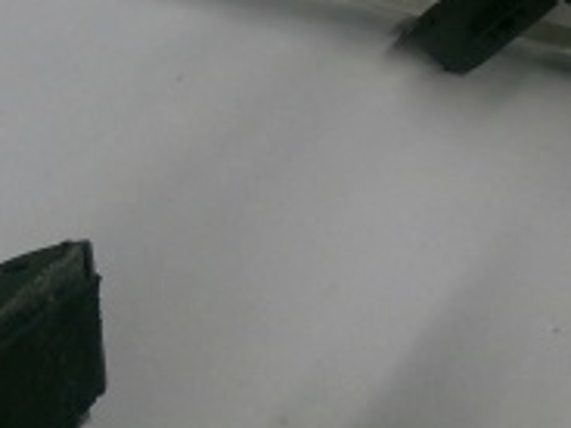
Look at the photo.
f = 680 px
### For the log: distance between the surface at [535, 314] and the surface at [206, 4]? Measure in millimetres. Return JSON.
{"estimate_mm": 142}

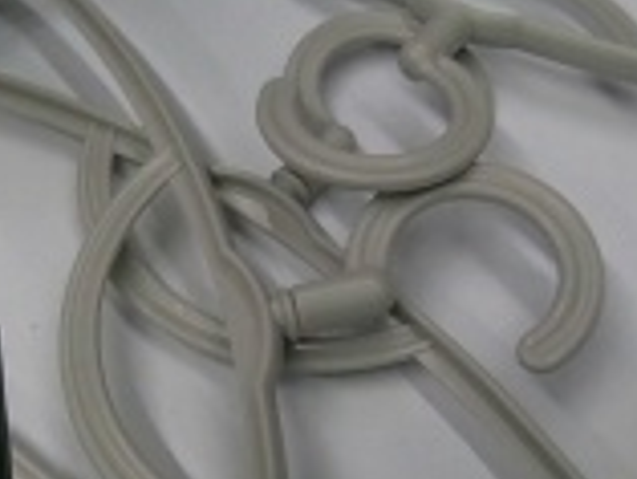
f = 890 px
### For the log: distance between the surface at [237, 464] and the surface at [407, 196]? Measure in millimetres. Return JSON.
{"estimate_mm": 89}

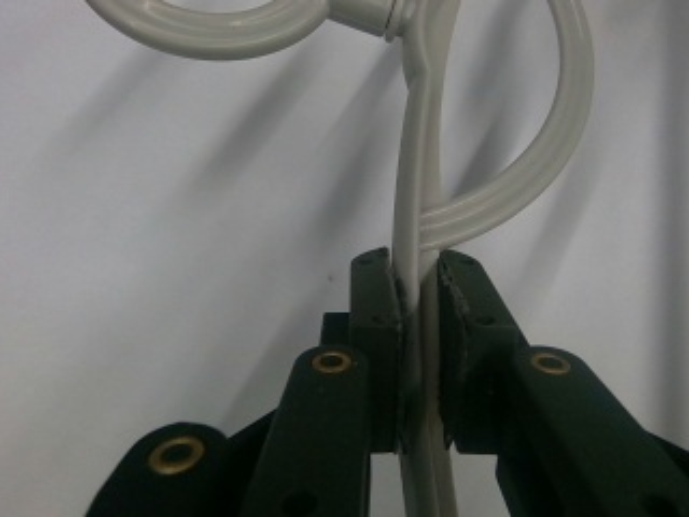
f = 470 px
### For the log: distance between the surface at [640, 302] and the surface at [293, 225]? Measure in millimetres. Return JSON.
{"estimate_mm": 108}

